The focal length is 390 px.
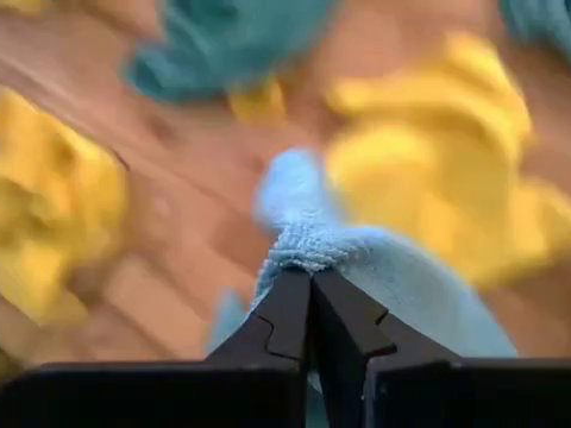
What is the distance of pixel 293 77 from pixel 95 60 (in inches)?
8.04

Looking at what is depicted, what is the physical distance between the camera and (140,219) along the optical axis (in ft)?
1.14

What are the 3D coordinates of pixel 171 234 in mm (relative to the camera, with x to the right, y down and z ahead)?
(-101, 18, 340)

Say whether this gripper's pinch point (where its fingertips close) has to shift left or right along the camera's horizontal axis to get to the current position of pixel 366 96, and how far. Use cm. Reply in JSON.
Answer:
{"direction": "right", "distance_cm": 5.6}

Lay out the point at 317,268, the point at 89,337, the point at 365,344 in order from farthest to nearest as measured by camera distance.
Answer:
the point at 89,337 > the point at 317,268 > the point at 365,344

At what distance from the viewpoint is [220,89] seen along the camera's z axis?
33.8 centimetres

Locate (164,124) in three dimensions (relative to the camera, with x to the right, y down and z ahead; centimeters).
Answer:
(-11.4, -8.5, 36.2)

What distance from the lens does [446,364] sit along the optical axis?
0.04 metres

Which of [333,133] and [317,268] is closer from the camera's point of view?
[317,268]

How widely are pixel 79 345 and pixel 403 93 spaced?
341 mm

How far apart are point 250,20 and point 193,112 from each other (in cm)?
9.5

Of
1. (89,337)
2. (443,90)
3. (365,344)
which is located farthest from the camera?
(89,337)

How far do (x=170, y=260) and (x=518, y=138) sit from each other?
0.976ft

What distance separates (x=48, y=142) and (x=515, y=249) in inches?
15.09

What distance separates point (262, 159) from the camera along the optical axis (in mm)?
344

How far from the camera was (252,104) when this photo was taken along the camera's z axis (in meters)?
0.34

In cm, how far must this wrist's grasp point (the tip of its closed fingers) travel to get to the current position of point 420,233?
20.1

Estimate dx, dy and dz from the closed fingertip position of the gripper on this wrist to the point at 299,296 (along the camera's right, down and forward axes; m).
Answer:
(-0.004, -0.001, -0.027)

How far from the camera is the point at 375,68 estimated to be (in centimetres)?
34.9

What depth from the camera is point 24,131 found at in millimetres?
311

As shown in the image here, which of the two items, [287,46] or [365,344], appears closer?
[365,344]

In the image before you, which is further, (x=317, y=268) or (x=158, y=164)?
(x=158, y=164)

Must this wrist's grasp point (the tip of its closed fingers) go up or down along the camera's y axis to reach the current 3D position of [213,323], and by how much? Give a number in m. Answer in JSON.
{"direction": "down", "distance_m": 0.072}

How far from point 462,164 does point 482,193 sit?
26 mm

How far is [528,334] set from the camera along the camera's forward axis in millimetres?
294

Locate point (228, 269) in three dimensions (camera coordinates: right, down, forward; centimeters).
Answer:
(-4.8, 4.7, 32.9)

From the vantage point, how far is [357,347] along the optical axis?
0.209 ft
